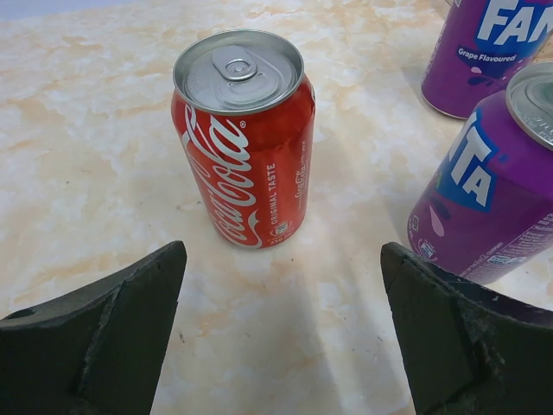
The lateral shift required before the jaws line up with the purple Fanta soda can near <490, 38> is 5.2 in right.
